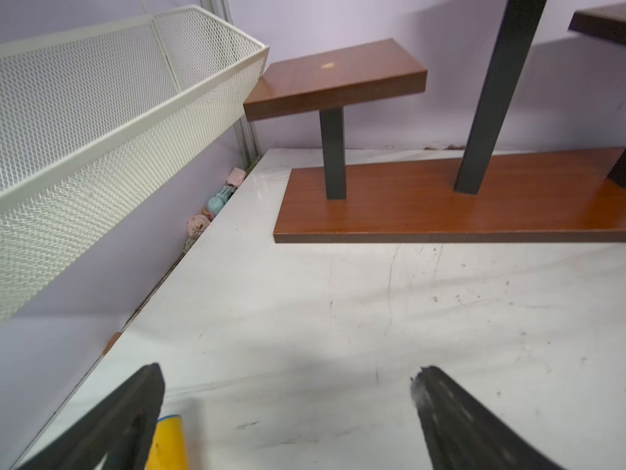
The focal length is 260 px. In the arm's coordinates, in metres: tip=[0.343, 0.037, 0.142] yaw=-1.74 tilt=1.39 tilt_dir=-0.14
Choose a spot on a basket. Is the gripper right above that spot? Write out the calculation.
Basket: at (78, 100)
Spot straight below the gripper: below the picture
Offset right in the picture ≈ -0.182 m
Offset up in the picture ≈ 0.206 m
Picture right, in the arm's axes = (cos(yaw), sin(yaw)) = (cos(-1.74), sin(-1.74)) = (-0.168, -0.986)
Picture up, in the arm's axes = (-sin(yaw), cos(yaw)) = (0.986, -0.168)
Move = offset right · picture right + offset up · picture up = -0.182 · (-0.168, -0.986) + 0.206 · (0.986, -0.168) = (0.234, 0.145) m
Goal = tip + move = (0.343, 0.037) + (0.234, 0.145) = (0.577, 0.182) m
Length of the move = √(0.234² + 0.145²) = 0.275 m
Lined up (within 0.02 m)? 0.275 ≥ 0.02, so no
